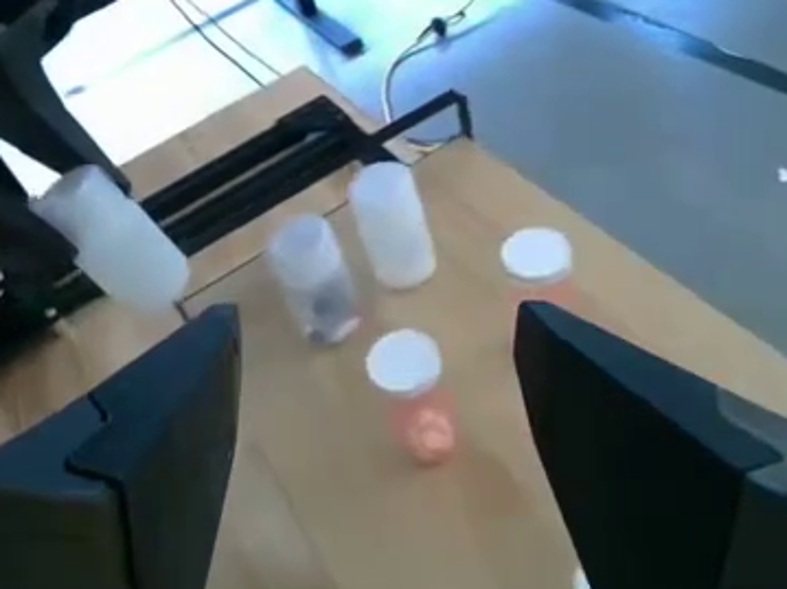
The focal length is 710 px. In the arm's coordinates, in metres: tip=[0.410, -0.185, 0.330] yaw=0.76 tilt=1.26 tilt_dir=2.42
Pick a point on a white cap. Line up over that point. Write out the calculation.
White cap: pixel (404, 357)
Where the gripper would land: below the picture
Error right in the picture ≈ -0.015 m
Error up in the picture ≈ 0.094 m
Picture right, in the arm's axes = (cos(yaw), sin(yaw)) = (cos(0.76), sin(0.76)) = (0.725, 0.689)
Picture up, in the arm's axes = (-sin(yaw), cos(yaw)) = (-0.689, 0.725)
Move = error right * picture right + error up * picture up = -0.015 * (0.725, 0.689) + 0.094 * (-0.689, 0.725) = (-0.076, 0.058) m
New position = tip + move = (0.410, -0.185) + (-0.076, 0.058) = (0.334, -0.127) m
Distance to move = sqrt((-0.076)^2 + 0.058^2) = 0.096 m
Lined up already (within 0.02 m)? 0.096 >= 0.02, so no
